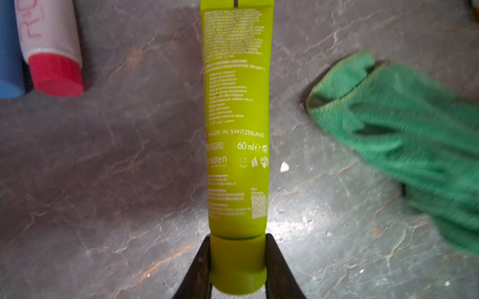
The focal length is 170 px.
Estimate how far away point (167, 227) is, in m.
0.154
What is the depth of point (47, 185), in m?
0.144
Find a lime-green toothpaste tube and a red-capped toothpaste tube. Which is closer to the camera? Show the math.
Lime-green toothpaste tube: pixel (237, 23), depth ≈ 9.1 cm
Red-capped toothpaste tube: pixel (45, 18), depth ≈ 12.2 cm
Compare the depths: 9.1 < 12.2
Answer: lime-green toothpaste tube
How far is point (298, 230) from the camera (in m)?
0.166
